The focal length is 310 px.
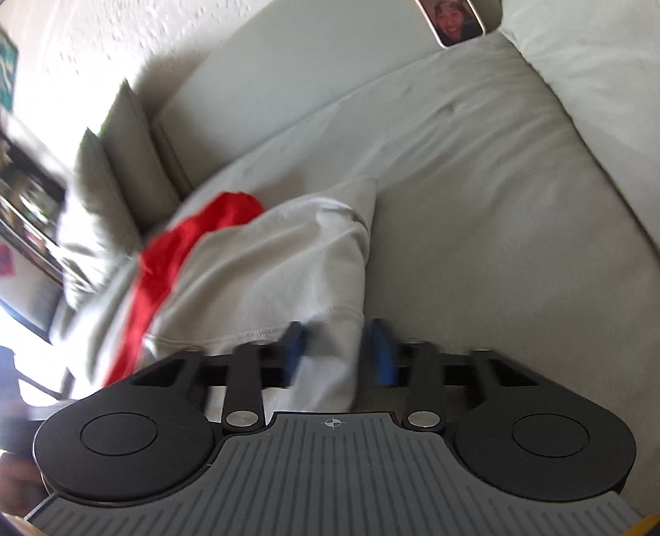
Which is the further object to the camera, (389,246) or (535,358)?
(389,246)

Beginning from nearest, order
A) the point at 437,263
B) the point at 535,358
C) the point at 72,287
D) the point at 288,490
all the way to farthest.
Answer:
the point at 288,490 → the point at 535,358 → the point at 437,263 → the point at 72,287

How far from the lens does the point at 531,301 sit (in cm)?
11.4

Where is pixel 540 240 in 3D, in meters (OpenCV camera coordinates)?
(0.103, -0.015, 0.128)

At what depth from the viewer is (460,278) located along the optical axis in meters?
0.15

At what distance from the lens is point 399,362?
0.09m

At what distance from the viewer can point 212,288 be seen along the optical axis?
0.17m

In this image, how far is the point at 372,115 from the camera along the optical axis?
0.37 metres

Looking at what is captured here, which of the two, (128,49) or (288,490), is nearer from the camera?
(288,490)

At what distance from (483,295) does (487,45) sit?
0.38 metres

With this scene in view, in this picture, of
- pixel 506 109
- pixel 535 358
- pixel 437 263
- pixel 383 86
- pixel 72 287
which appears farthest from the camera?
pixel 72 287

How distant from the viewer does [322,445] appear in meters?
0.05

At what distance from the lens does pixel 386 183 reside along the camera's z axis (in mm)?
257

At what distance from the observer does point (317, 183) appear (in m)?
0.34

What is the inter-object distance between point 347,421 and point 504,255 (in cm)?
12.1

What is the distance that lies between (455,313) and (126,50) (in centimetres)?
98.1

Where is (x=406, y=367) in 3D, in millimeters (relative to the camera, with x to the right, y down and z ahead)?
(21, 29, 86)

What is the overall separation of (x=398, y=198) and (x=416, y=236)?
0.05 metres

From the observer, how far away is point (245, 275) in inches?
6.90

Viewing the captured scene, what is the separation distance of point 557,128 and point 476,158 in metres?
0.08

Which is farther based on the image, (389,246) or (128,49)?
(128,49)

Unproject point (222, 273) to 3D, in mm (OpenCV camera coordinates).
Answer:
(-68, 2, 176)
